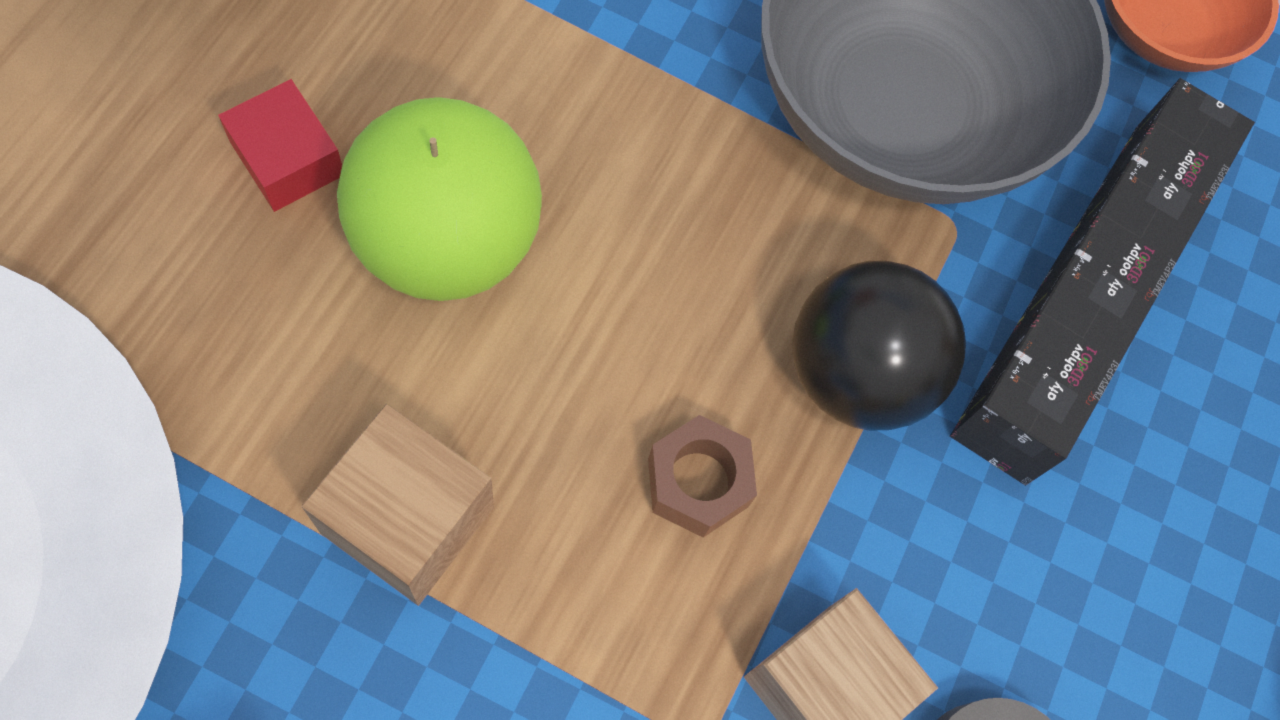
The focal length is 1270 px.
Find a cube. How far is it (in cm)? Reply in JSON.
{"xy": [401, 503], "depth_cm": 44.6}
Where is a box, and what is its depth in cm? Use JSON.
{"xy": [1102, 285], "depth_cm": 50.7}
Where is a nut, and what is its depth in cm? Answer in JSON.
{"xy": [715, 447], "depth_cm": 49.9}
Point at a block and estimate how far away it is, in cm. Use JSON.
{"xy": [842, 669], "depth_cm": 44.5}
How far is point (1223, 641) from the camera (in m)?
0.506
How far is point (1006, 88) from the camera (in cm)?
57.2
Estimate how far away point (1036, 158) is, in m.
0.536
